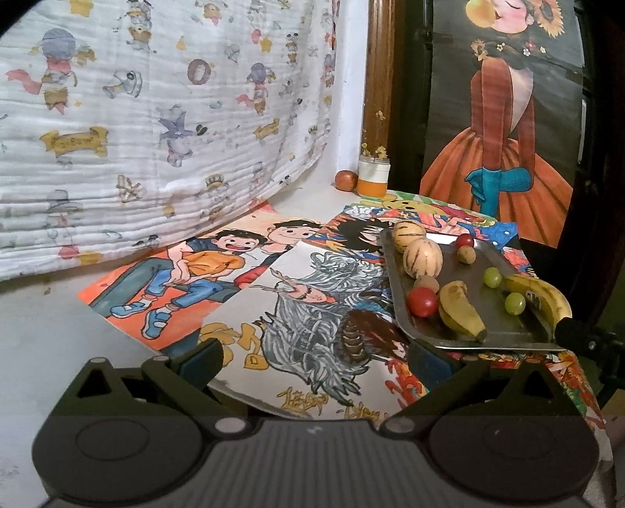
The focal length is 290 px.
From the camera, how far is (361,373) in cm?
18.3

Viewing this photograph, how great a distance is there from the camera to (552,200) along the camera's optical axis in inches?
30.02

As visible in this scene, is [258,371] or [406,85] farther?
[406,85]

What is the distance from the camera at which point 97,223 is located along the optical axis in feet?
0.753

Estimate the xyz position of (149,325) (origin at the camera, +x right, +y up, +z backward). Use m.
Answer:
(-0.143, -0.047, -0.218)

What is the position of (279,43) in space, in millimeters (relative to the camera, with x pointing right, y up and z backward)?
(-58, 379, -372)

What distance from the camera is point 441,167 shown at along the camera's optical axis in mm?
906

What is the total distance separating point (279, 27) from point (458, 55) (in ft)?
2.407

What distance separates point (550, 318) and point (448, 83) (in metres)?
0.908

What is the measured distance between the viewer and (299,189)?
65.4cm

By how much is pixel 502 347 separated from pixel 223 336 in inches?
9.37

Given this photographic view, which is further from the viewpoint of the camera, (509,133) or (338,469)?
(509,133)

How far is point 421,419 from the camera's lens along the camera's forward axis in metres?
0.060

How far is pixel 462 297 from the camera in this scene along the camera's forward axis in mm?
241

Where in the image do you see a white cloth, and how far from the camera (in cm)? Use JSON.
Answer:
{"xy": [156, 117], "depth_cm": 24.7}

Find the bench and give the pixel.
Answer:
[47,344]

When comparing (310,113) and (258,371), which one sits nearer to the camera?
(258,371)

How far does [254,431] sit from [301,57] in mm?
586

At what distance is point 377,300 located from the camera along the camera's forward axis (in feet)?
0.919
